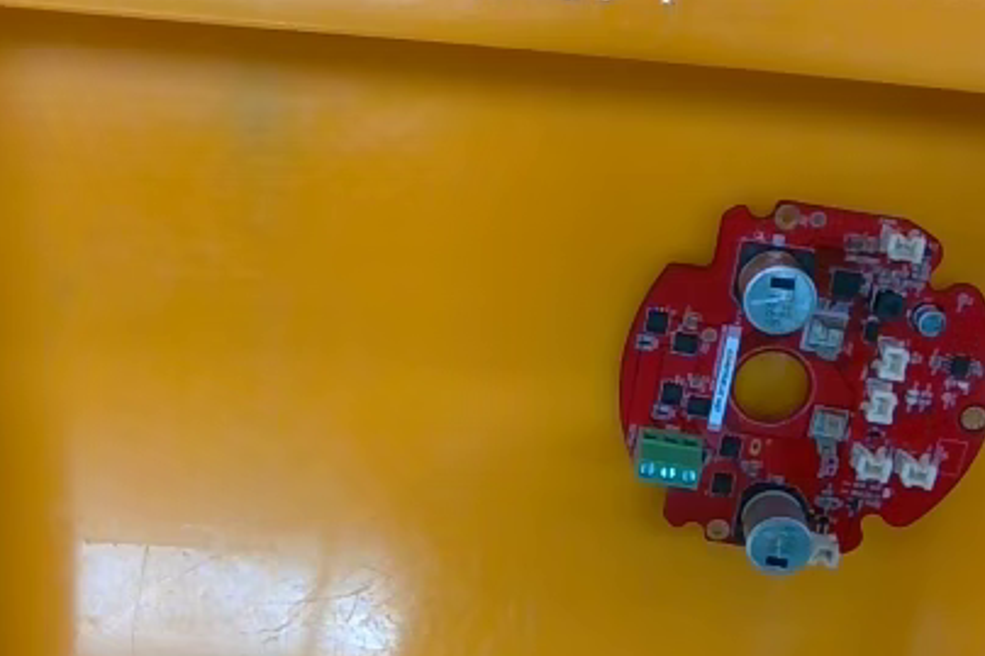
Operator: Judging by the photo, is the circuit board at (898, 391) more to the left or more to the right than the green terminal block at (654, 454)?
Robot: Right.
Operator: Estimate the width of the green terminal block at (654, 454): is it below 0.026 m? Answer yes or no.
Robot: Yes.
